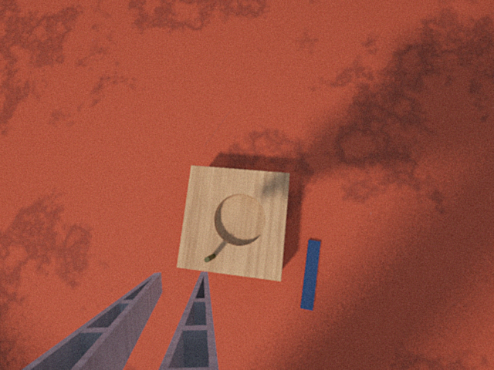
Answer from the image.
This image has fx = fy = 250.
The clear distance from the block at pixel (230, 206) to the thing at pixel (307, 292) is 2 cm.
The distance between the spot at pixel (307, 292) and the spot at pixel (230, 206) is 10 cm.
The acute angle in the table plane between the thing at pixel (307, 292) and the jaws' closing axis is 80°.
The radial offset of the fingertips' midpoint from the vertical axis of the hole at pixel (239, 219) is 3 cm.
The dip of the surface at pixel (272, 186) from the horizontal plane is 0°.
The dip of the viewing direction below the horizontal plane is 79°.
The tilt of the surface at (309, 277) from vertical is 90°.
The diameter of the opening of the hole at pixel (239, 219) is 4 cm.
